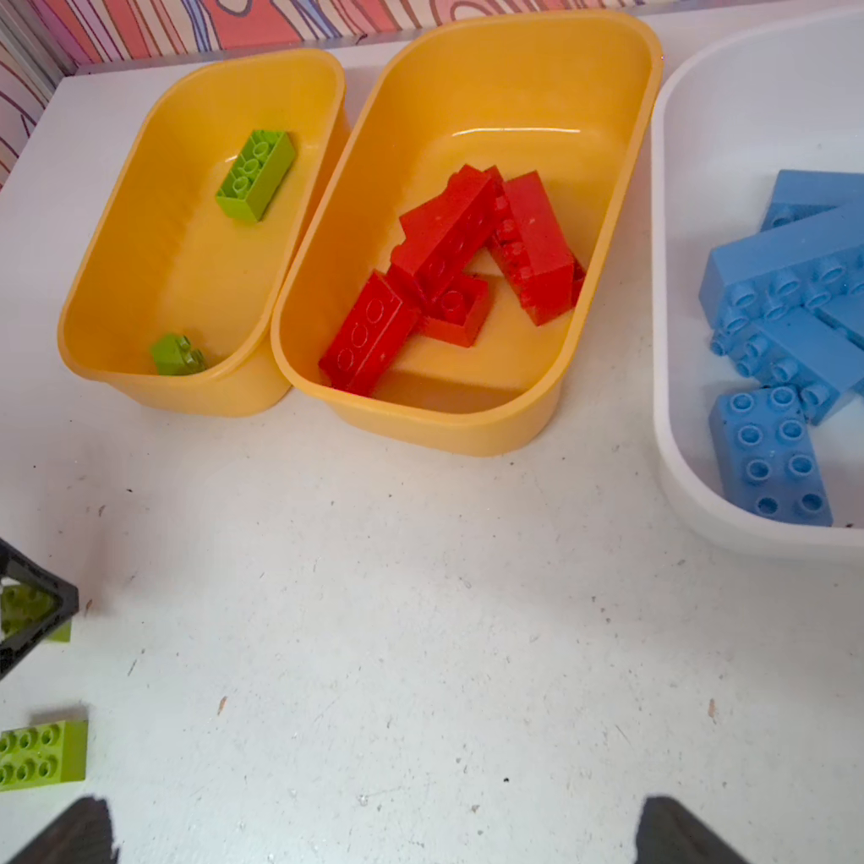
Dragging a cursor across the photo from the right edge to the left edge, which would it pass first, the blue legos or the long green lego seen at <256, 174>?
a: the blue legos
b: the long green lego
-> a
After turning the image a quarter turn clockwise, would the blue legos sit above or below the long green lego seen at <256, 174>?
a: below
b: above
-> a
If a second camera were placed far out along the first camera's view direction, facing back at it, which object would it see as more distant, the long green lego seen at <256, 174> or the blue legos?
a: the blue legos
b: the long green lego
-> a
Which half of the picture would contain the short green lego seen at <177, 353>, left or right, after a flip that keeps the left and right edges where they are?
a: left
b: right
-> a
